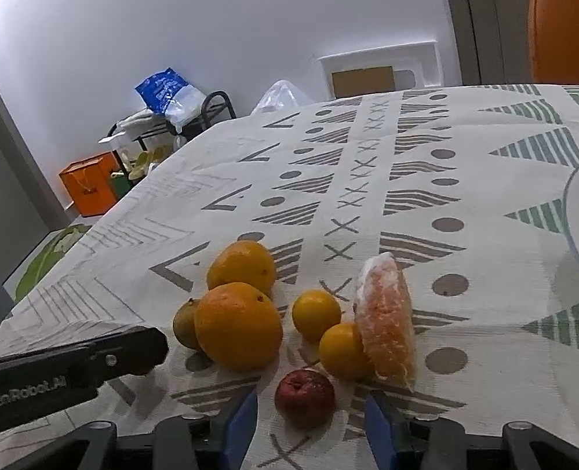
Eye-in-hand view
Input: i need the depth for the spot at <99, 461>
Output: about 2.7 in
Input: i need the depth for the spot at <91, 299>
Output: about 11.8 in
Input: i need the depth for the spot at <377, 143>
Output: about 14.1 in
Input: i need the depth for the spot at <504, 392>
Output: about 5.8 in
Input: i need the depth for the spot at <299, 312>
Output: about 7.9 in
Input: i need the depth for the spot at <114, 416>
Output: about 7.9 in
